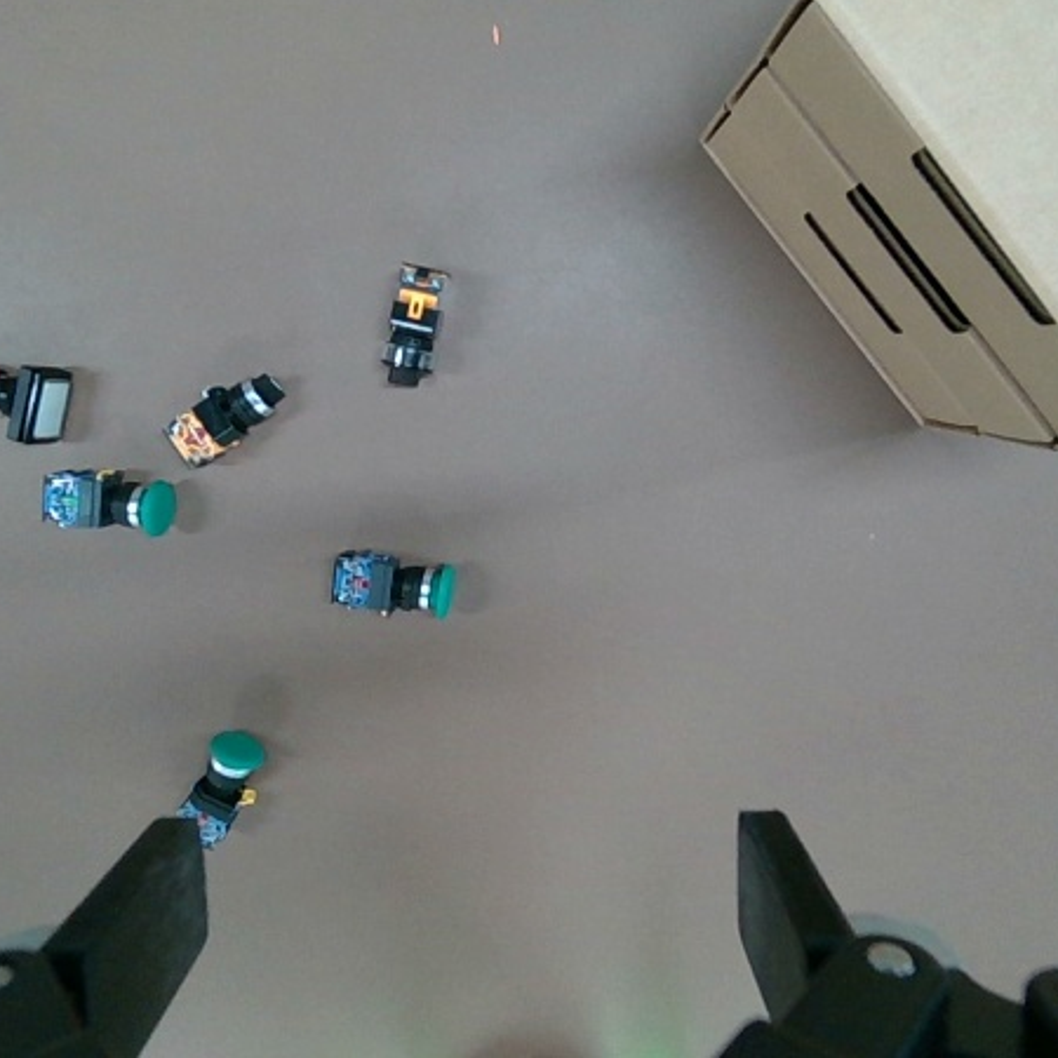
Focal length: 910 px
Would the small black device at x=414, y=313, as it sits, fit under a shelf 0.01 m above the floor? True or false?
False.
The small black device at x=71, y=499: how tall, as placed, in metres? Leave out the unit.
0.032
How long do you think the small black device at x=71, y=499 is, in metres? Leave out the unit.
0.085
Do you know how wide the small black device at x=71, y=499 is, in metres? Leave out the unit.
0.040
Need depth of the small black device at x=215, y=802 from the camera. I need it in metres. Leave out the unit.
0.634
